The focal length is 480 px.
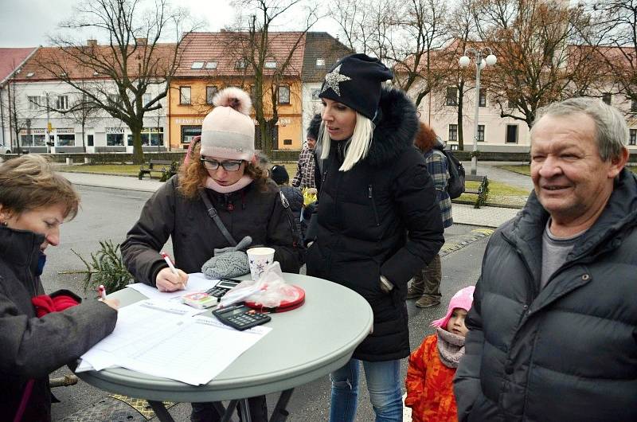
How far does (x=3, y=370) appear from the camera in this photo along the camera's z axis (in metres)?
1.39

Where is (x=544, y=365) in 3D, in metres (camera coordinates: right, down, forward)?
(0.68, 0.47, 1.44)

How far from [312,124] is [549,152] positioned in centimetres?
147

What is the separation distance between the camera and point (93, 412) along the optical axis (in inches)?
126

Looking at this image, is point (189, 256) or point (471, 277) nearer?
point (189, 256)

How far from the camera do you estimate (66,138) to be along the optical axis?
49.4 meters

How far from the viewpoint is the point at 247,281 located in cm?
213

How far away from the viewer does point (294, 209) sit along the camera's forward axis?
5566mm

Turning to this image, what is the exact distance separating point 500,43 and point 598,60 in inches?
219

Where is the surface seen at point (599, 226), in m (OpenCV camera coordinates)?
(0.83, 0.05, 1.42)

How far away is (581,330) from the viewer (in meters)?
1.37

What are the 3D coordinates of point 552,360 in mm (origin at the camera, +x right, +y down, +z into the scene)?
(695, 444, 1426)

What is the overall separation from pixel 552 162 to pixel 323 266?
1.22m

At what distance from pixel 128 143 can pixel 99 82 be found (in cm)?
759

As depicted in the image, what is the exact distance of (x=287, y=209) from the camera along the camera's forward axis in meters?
2.66

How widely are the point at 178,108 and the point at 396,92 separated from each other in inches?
1779

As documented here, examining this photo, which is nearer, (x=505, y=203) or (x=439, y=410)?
(x=439, y=410)

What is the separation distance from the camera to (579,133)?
4.83 ft

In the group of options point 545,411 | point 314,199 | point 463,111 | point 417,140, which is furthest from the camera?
point 463,111

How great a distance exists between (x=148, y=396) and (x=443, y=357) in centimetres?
155

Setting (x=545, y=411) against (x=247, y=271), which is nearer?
(x=545, y=411)

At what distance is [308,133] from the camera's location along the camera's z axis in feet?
9.76

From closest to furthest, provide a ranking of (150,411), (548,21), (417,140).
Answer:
(150,411)
(417,140)
(548,21)
